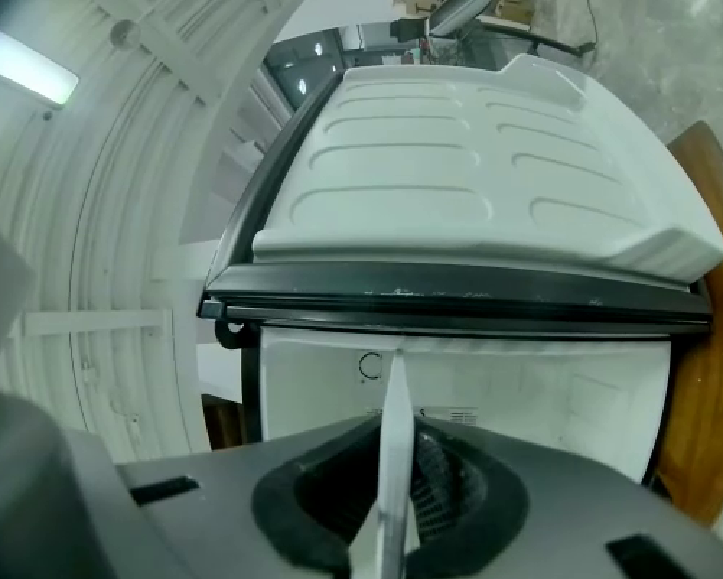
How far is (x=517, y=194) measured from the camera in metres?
0.14

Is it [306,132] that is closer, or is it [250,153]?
[306,132]

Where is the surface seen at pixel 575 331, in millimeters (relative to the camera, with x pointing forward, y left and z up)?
(98, -133, -23)

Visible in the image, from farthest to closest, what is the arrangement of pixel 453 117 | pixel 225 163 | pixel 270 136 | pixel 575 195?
pixel 270 136 > pixel 225 163 > pixel 453 117 > pixel 575 195

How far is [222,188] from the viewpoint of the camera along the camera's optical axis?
429.0 centimetres

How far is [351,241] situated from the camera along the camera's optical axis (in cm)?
12.9

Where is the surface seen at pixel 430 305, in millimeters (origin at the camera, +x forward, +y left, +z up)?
(109, -36, -8)

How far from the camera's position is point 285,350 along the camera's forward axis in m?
0.19

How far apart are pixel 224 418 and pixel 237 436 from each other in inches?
11.50

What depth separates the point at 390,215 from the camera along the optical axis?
0.477 feet

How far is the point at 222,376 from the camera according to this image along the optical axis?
1.50 m

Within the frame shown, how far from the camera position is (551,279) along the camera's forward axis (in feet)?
0.31

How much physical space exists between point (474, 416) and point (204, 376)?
6.355ft

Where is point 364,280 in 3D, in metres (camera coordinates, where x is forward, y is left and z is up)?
(0.116, -0.001, 0.005)

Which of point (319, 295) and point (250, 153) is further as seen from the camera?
point (250, 153)

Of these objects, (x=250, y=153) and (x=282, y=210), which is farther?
(x=250, y=153)

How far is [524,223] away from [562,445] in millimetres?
409

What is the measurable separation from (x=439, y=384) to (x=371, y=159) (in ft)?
1.11

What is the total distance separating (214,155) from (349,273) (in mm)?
2240

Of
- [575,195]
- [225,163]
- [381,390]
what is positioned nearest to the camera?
[575,195]

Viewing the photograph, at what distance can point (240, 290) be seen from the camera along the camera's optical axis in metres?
0.13

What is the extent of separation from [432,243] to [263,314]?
112mm

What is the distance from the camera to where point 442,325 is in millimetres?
116
